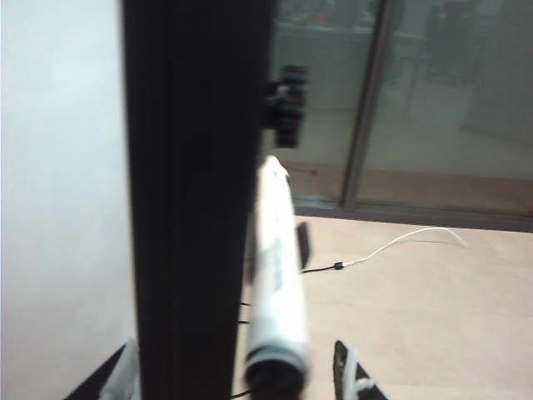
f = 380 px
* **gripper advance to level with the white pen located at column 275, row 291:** 0.012 metres.
